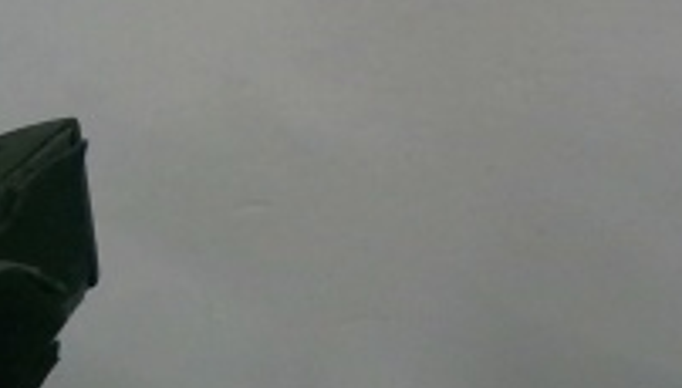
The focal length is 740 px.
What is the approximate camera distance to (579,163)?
16.4 centimetres

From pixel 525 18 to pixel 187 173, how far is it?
0.092 m

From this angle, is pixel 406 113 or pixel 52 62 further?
pixel 52 62

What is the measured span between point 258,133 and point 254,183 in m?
0.013

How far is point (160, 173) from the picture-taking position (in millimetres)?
180

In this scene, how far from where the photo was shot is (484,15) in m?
0.182

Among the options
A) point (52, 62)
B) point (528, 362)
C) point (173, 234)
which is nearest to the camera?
point (528, 362)

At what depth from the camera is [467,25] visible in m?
0.182

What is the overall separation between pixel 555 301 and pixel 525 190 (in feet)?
0.083

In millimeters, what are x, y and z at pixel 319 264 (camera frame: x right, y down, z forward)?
(-4, 15, 166)

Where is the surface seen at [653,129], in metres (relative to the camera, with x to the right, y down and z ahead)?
(0.072, -0.015, 0.164)

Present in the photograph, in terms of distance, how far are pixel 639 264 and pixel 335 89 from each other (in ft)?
0.265

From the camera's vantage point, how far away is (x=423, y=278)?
161mm

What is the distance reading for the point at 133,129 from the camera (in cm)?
18.6

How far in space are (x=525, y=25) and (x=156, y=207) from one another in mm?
100

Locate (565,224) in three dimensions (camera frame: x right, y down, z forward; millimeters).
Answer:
(49, 6, 160)

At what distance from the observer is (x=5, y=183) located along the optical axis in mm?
76

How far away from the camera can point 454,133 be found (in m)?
0.172

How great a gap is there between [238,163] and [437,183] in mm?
48

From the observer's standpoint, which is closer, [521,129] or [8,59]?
[521,129]

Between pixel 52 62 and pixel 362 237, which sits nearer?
pixel 362 237

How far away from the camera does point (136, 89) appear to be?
0.190 meters

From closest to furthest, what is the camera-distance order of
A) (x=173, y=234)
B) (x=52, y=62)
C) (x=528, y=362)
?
(x=528, y=362) < (x=173, y=234) < (x=52, y=62)
